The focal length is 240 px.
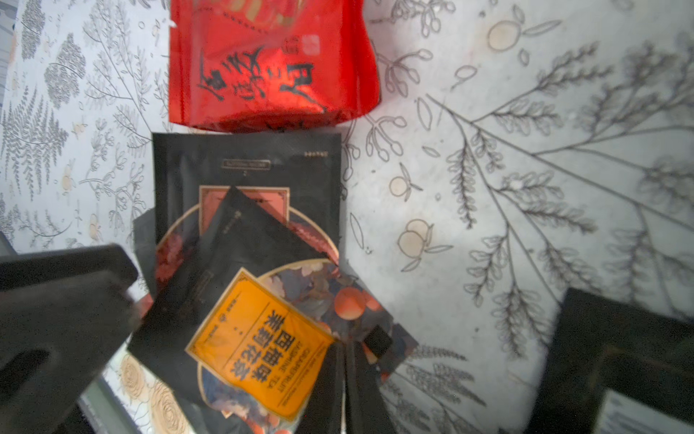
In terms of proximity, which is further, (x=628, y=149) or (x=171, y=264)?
(x=171, y=264)

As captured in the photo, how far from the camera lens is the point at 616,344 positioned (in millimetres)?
65

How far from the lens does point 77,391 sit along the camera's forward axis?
65mm

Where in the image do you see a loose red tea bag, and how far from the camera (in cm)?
(270, 63), 8.4 cm

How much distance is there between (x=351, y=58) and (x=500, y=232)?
0.242 ft

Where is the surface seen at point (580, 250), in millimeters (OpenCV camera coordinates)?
(69, 9, 71)

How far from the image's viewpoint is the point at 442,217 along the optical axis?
86 mm

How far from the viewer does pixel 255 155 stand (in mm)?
100

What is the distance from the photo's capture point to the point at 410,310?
0.090m

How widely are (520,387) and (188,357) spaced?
121 mm

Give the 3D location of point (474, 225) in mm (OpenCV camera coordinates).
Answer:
(44, 3, 82)

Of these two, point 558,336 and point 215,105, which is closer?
point 558,336

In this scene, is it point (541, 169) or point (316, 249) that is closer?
point (541, 169)

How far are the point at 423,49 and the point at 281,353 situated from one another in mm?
118

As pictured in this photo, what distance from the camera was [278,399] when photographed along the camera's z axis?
9.4 centimetres

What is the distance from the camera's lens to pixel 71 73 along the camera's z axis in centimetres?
20.1

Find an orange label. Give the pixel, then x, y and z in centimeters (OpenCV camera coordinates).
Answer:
[260,339], at (-3.2, 4.4, 9.4)

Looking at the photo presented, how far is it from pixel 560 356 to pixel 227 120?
0.132 m

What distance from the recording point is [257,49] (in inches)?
3.37
